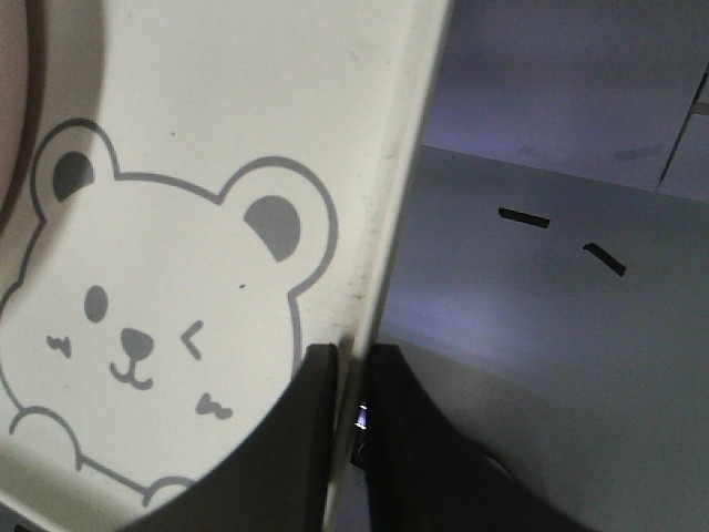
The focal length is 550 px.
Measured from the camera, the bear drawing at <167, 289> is 168mm away.
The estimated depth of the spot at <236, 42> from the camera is 151mm.
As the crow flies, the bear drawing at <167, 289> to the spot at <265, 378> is 44mm.
